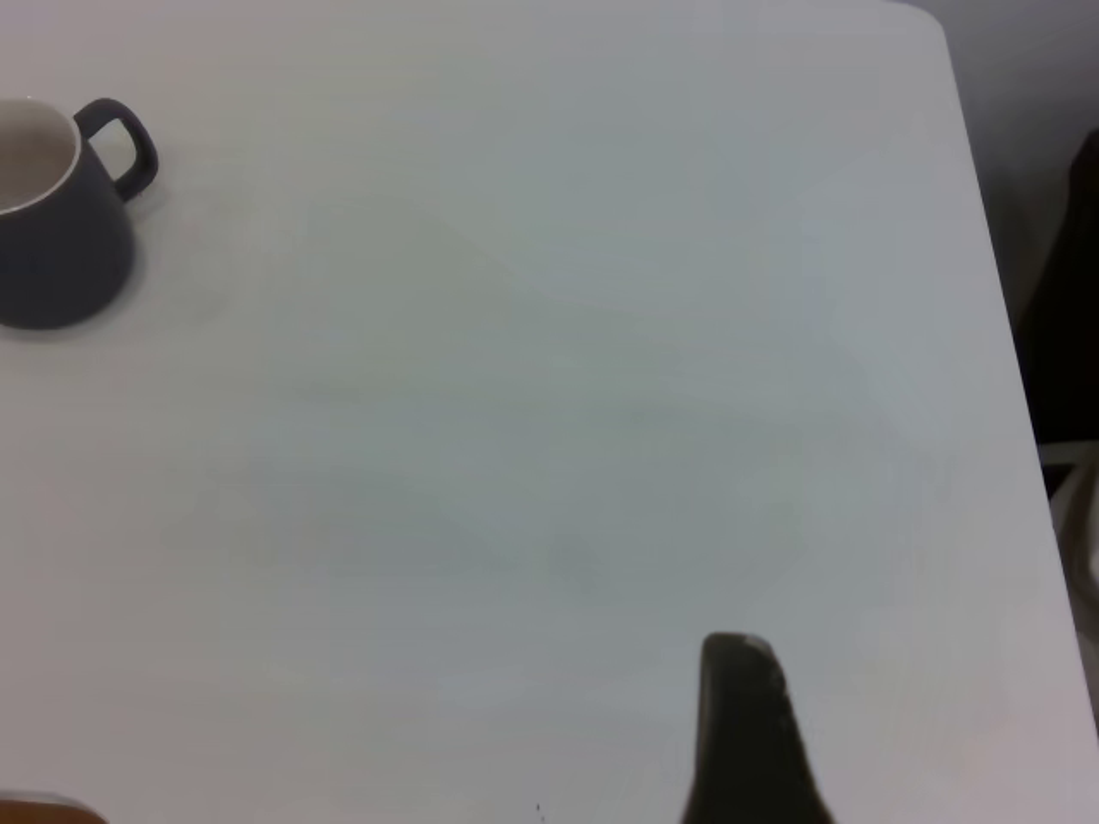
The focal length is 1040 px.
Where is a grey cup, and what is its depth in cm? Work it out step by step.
Pixel: (52, 232)
Edges: (79, 110), (79, 321)
Apparent size = 321 − 110 = 211 px
True size ≈ 10.6 cm
Depth = focal length × true size ÷ apparent size = 1040 × 10.6 ÷ 211 = 52.2 cm
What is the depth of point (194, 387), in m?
0.527
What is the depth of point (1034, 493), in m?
0.517
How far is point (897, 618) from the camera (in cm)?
48.1
